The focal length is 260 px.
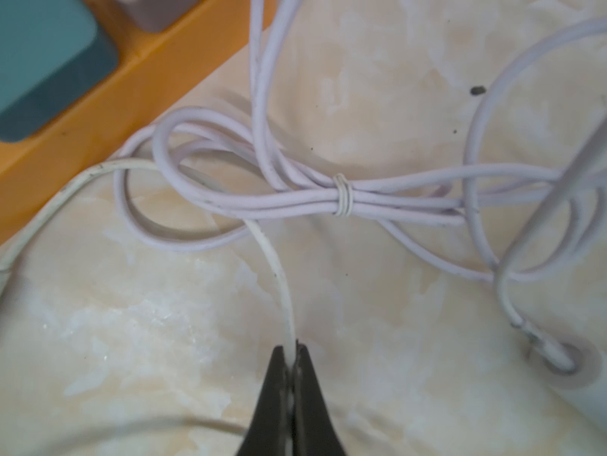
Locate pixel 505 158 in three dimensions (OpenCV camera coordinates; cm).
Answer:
(9.1, -3.0, 12.0)

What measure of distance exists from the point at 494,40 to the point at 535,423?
16.7 cm

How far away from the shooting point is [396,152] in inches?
4.45

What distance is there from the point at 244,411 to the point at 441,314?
0.098 m

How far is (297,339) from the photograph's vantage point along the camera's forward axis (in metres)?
0.114

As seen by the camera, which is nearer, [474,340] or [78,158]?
[78,158]

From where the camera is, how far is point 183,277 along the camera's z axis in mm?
105

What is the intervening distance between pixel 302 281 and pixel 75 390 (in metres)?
0.105

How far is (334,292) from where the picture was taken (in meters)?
0.114

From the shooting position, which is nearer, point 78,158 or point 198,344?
point 78,158

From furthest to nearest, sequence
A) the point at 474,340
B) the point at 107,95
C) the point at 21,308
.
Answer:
the point at 474,340 > the point at 21,308 > the point at 107,95

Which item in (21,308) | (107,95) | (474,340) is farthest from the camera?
(474,340)

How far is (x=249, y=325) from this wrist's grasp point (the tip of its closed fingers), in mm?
24

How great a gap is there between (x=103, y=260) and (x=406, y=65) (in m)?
0.149

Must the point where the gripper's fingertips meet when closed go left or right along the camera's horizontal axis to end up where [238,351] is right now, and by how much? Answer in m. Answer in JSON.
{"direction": "left", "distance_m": 0.023}

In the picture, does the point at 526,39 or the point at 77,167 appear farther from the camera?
the point at 526,39

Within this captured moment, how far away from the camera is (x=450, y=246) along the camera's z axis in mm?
120

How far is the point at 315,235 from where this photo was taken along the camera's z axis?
0.365ft

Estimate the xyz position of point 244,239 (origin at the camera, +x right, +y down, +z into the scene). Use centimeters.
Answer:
(-2.5, 0.4, 10.7)

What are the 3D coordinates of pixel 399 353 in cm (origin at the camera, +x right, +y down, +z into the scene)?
(4.3, 5.3, 12.1)

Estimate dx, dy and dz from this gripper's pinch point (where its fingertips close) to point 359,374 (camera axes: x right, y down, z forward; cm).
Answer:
(3.0, 1.4, 2.2)

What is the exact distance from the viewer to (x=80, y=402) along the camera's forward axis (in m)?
0.104

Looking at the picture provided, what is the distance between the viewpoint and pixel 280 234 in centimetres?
10.9

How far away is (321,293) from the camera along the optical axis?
114mm

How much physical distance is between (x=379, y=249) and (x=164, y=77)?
0.104 meters

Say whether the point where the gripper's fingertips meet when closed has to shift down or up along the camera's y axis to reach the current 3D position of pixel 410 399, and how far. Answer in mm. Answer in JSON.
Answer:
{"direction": "down", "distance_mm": 26}
